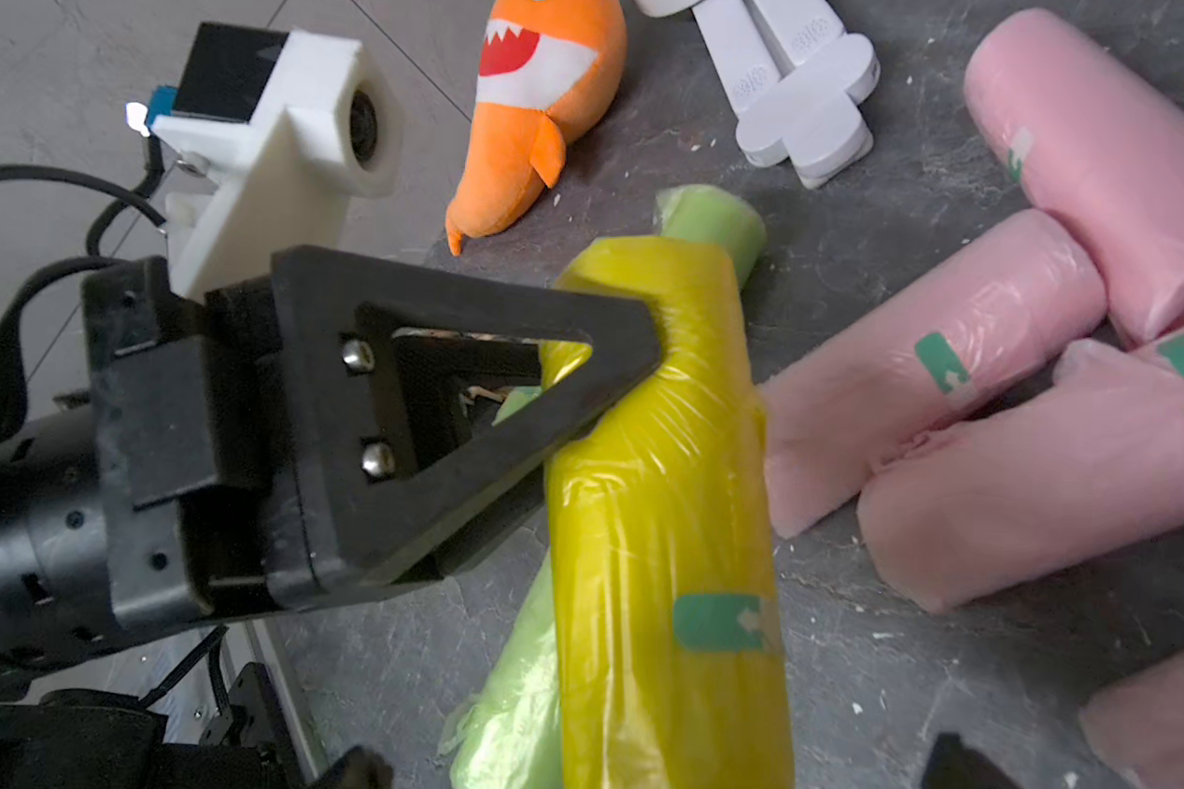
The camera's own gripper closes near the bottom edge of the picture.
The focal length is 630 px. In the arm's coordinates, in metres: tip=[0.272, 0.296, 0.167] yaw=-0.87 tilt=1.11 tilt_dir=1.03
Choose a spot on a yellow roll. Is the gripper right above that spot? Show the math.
Yellow roll: at (676, 712)
Spot straight below the gripper: (767, 786)
Offset right in the image ≈ -0.012 m
Offset up in the image ≈ 0.011 m
Image right, in the arm's axes = (cos(yaw), sin(yaw)) = (cos(-0.87), sin(-0.87)) = (0.645, -0.764)
Image up, in the arm's axes = (-sin(yaw), cos(yaw)) = (0.764, 0.645)
Move = offset right × image right + offset up × image up = -0.012 × (0.645, -0.764) + 0.011 × (0.764, 0.645) = (0.001, 0.016) m
Target = tip + move = (0.272, 0.296) + (0.001, 0.016) = (0.273, 0.312) m
Distance to move = √(0.001² + 0.016²) = 0.016 m
Lined up (within 0.02 m)? 0.016 < 0.02, so yes
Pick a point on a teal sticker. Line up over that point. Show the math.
Teal sticker: at (719, 623)
Spot straight below the gripper: (767, 786)
Offset right in the image ≈ -0.004 m
Offset up in the image ≈ 0.027 m
Image right, in the arm's axes = (cos(yaw), sin(yaw)) = (cos(-0.87), sin(-0.87)) = (0.645, -0.764)
Image up, in the arm's axes = (-sin(yaw), cos(yaw)) = (0.764, 0.645)
Move = offset right × image right + offset up × image up = -0.004 × (0.645, -0.764) + 0.027 × (0.764, 0.645) = (0.018, 0.020) m
Target = tip + move = (0.272, 0.296) + (0.018, 0.020) = (0.290, 0.316) m
Distance to move = √(0.018² + 0.020²) = 0.027 m
Lined up before moving (within 0.02 m)? 0.027 ≥ 0.02, so no
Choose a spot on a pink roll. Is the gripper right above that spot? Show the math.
Pink roll: at (993, 312)
Spot straight below the gripper: (767, 786)
Offset right in the image ≈ 0.060 m
Offset up in the image ≈ 0.131 m
Image right, in the arm's axes = (cos(yaw), sin(yaw)) = (cos(-0.87), sin(-0.87)) = (0.645, -0.764)
Image up, in the arm's axes = (-sin(yaw), cos(yaw)) = (0.764, 0.645)
Move = offset right × image right + offset up × image up = 0.060 × (0.645, -0.764) + 0.131 × (0.764, 0.645) = (0.139, 0.039) m
Target = tip + move = (0.272, 0.296) + (0.139, 0.039) = (0.411, 0.335) m
Distance to move = √(0.139² + 0.039²) = 0.144 m
Lined up (within 0.02 m)? 0.144 ≥ 0.02, so no
